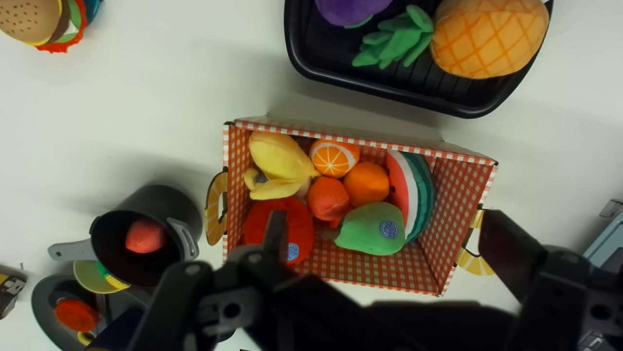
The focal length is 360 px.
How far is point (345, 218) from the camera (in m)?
0.389
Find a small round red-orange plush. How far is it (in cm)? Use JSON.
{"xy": [327, 197], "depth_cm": 40.1}
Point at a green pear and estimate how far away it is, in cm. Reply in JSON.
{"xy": [375, 228], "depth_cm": 38.0}
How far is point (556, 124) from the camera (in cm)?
42.0
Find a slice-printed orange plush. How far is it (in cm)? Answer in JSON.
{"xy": [334, 157], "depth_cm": 40.0}
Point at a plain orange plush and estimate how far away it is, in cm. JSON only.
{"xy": [367, 183], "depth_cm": 41.2}
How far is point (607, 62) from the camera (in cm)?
38.6
